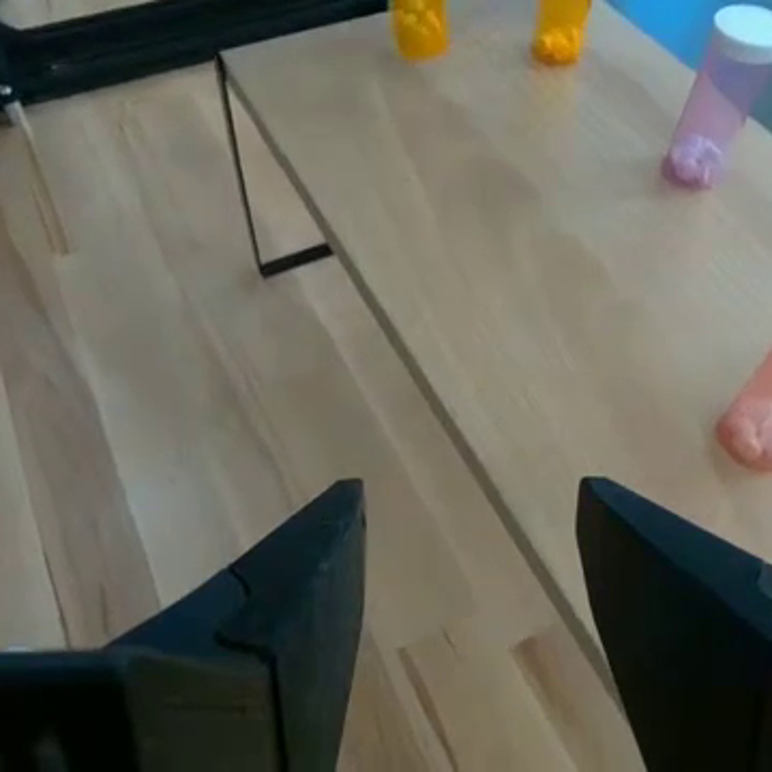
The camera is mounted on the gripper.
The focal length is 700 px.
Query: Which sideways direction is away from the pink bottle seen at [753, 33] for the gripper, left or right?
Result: left
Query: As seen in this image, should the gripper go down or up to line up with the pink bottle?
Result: up
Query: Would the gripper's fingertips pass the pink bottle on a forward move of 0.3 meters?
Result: Yes.
